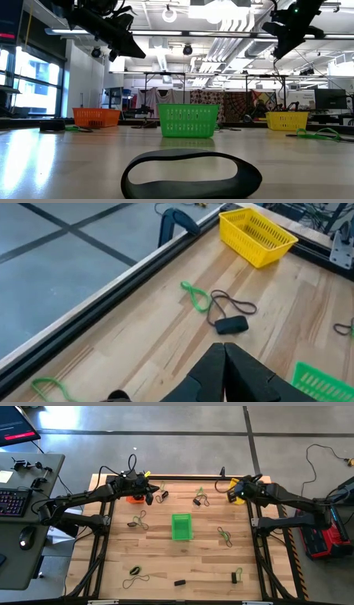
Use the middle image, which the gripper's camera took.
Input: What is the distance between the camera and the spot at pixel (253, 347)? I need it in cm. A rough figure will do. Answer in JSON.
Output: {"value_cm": 38}
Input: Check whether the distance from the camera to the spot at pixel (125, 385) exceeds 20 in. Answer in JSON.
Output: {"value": false}
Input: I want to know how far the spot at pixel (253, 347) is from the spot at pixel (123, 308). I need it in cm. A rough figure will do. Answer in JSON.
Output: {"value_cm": 21}
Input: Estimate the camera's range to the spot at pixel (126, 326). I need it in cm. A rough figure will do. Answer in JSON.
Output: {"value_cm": 38}
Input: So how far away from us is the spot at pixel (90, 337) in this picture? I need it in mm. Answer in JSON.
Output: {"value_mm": 359}
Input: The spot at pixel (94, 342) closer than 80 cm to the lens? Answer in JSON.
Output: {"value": true}
